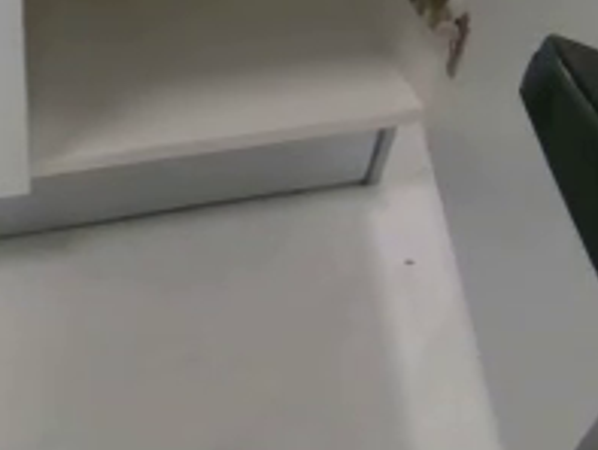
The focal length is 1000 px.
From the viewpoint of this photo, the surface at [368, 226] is 100cm away.
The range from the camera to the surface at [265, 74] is 95cm.
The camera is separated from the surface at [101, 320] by 88cm.
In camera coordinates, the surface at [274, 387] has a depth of 87cm.
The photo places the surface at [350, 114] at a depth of 94cm.
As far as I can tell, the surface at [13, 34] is 70cm from the camera.
